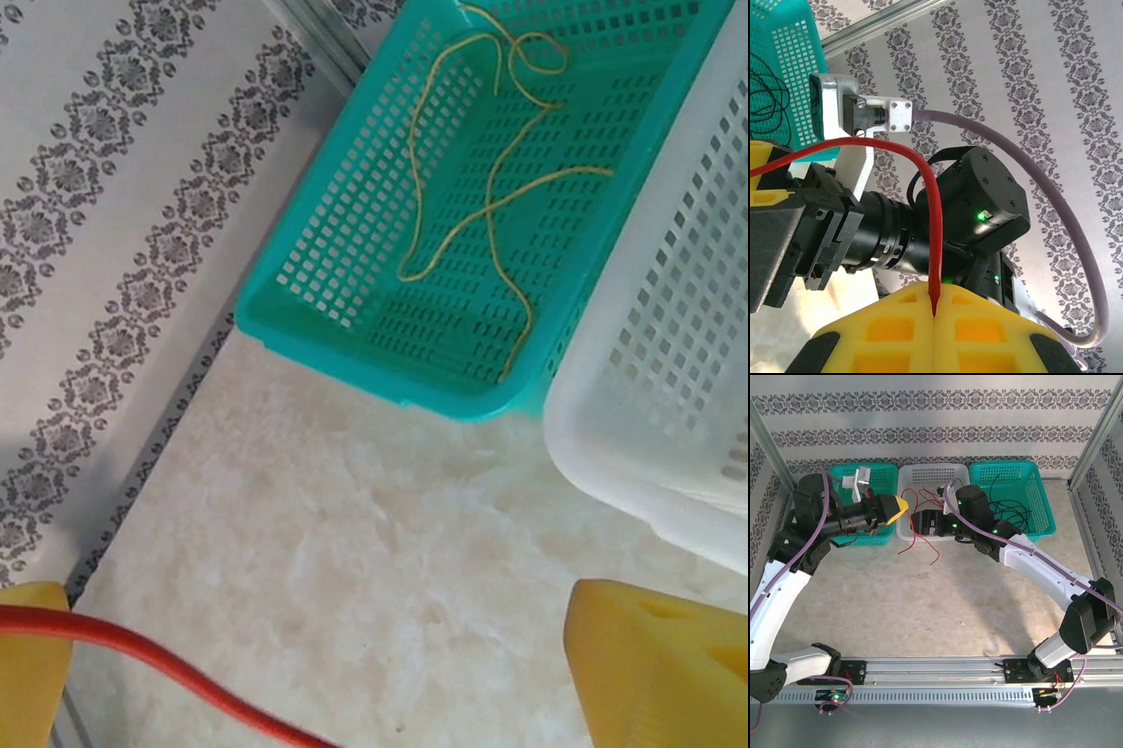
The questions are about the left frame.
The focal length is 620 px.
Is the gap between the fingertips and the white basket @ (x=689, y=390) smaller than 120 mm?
No.
